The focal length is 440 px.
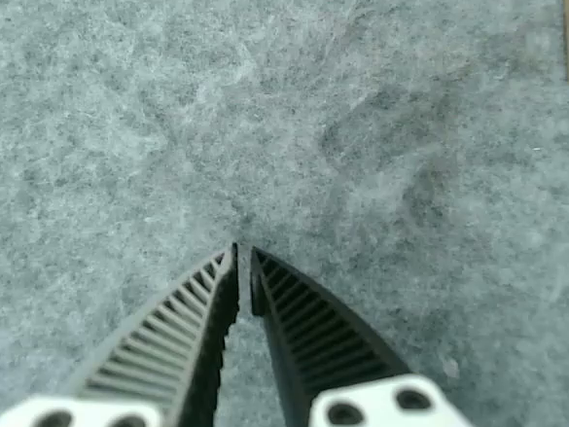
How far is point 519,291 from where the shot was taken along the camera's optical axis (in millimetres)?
138

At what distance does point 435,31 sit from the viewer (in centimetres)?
15.7

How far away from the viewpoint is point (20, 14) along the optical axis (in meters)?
0.16

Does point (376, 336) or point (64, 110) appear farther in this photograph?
point (64, 110)

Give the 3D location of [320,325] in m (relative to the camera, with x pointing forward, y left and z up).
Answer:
(0.099, -0.008, -0.025)

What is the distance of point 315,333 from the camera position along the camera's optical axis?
0.10 metres

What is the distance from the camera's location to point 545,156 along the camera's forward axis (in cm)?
14.8

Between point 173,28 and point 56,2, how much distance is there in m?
0.04

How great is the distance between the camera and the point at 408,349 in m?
0.14

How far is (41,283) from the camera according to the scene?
0.14 metres

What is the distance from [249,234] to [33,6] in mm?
118

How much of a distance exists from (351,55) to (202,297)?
0.10 m

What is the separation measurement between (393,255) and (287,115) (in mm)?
59

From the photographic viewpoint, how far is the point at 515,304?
13.8 centimetres

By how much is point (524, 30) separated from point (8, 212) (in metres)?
0.19

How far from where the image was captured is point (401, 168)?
0.15 metres

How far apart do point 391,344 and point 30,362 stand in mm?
112

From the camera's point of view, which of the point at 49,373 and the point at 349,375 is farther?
the point at 49,373

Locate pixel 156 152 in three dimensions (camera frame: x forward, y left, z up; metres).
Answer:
(0.150, 0.044, 0.021)

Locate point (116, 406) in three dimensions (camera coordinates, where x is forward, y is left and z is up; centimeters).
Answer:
(7.2, 2.7, -3.1)

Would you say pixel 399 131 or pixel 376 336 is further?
pixel 399 131
